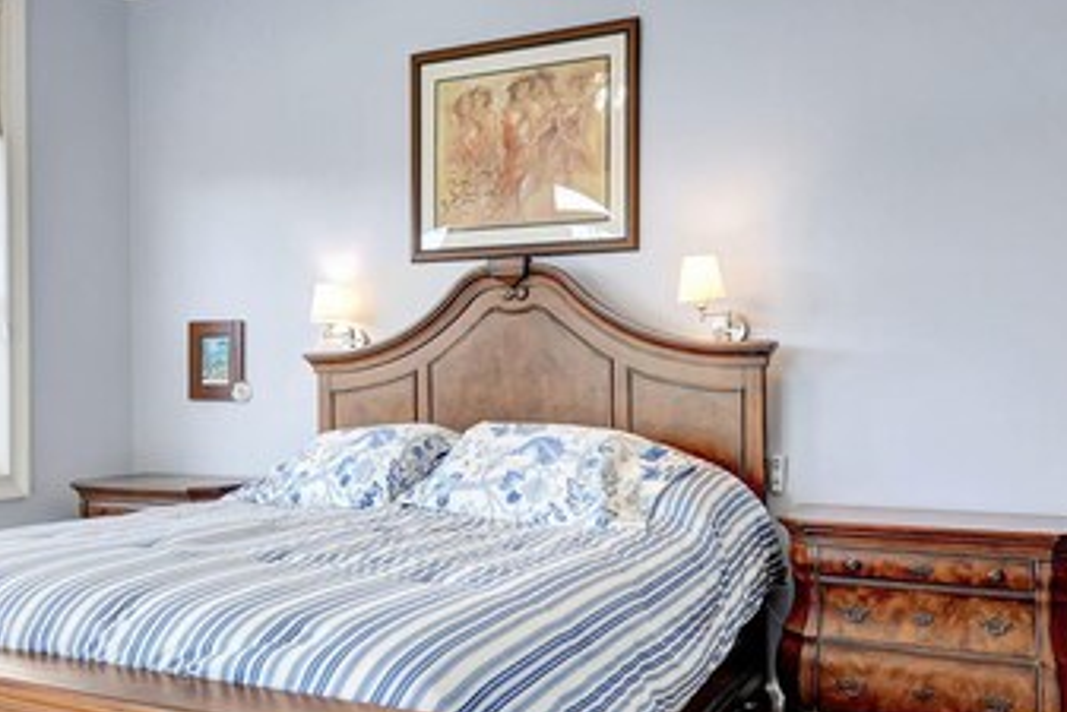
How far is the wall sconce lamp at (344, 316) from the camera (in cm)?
384.1
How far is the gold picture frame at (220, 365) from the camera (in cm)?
425.4
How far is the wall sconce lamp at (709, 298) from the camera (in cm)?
316.0
